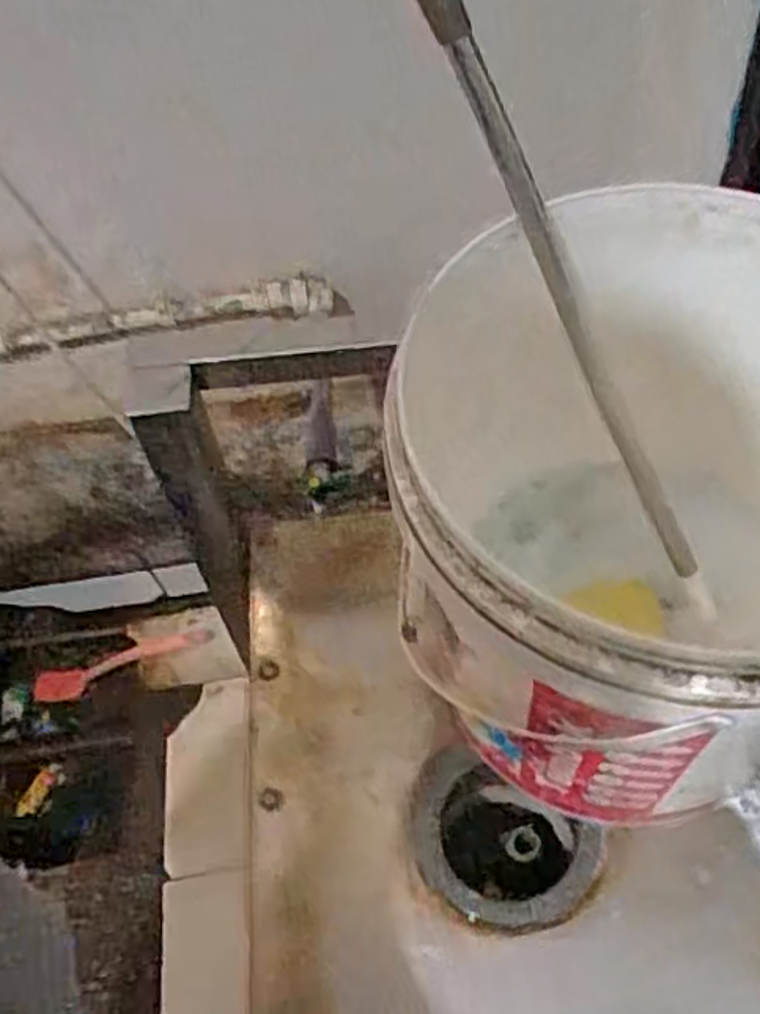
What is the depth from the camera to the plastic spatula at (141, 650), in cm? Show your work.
Edge pixels: (32, 694), (209, 634)
True size parallel to the image plane ≈ 31.8 cm
Size in pixels = √((209 - 32)² + (694 - 634)²) = 187 px
Focal length ≈ 910 px
Distance from the camera = focal length × true size / size in pixels = 910 × 31.8 / 187 = 154.7 cm
